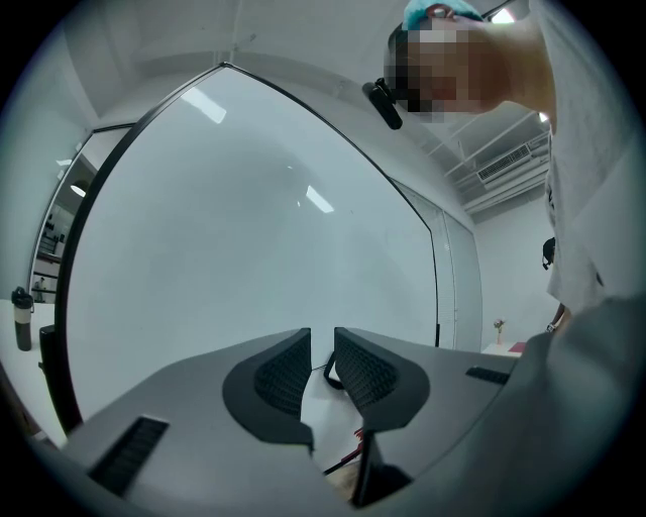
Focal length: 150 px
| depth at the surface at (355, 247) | 31.7 centimetres |
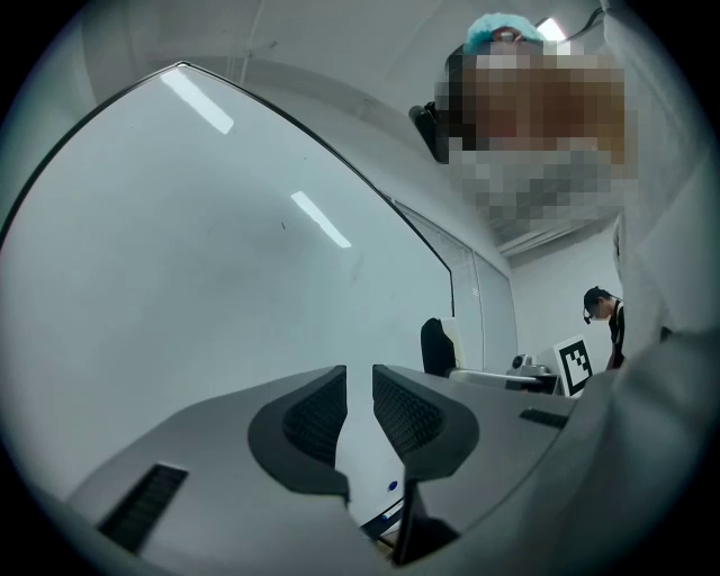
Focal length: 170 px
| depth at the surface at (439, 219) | 140.9 centimetres |
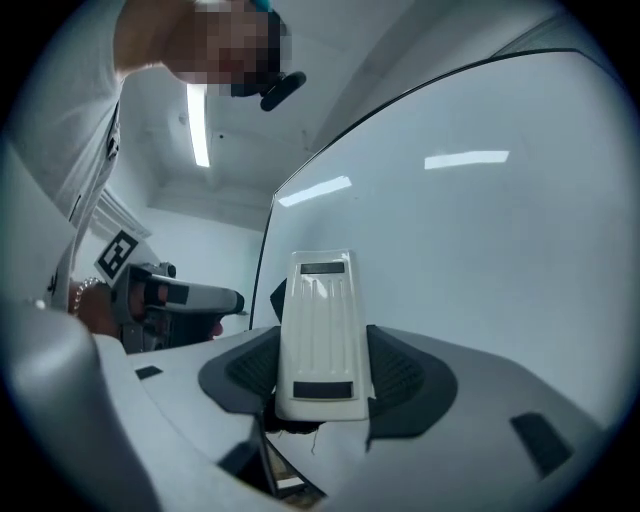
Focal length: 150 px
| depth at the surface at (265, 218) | 270.7 centimetres |
